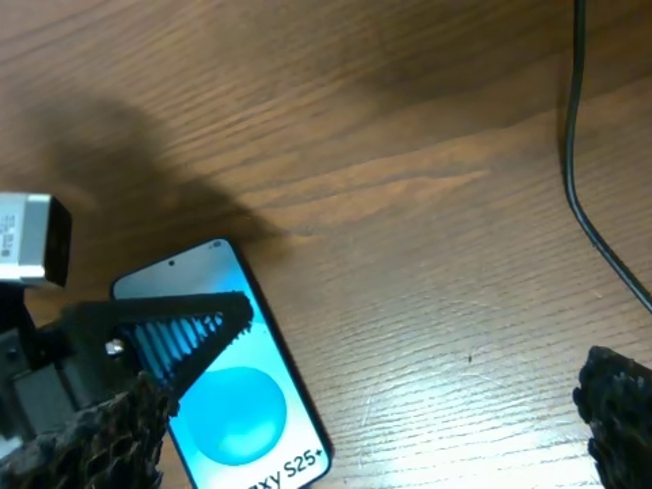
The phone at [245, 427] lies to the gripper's left.
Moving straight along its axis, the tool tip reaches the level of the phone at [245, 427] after 11 cm.
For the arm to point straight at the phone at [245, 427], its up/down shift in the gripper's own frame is 13 cm down.
